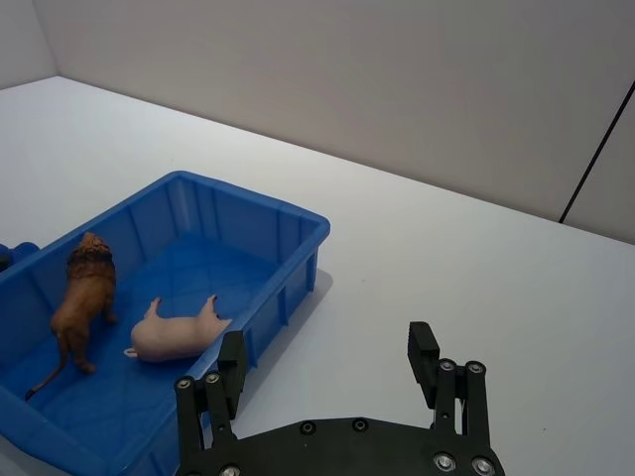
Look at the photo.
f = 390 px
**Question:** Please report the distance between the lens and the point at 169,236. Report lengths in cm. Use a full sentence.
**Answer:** The camera sees the point at 169,236 at a depth of 40.3 cm.

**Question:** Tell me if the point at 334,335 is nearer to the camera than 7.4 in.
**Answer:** Nope

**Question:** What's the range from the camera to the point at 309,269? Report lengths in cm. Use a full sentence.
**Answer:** Relative to the camera, the point at 309,269 sits at a depth of 34.5 cm.

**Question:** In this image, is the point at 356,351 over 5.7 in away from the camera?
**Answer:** Yep

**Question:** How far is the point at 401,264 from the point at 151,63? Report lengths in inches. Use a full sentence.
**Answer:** The vector from the point at 401,264 to the point at 151,63 has a length of 22.3 in.

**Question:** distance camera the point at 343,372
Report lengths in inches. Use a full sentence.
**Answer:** Looking through the camera, the point at 343,372 is about 12.1 in away.

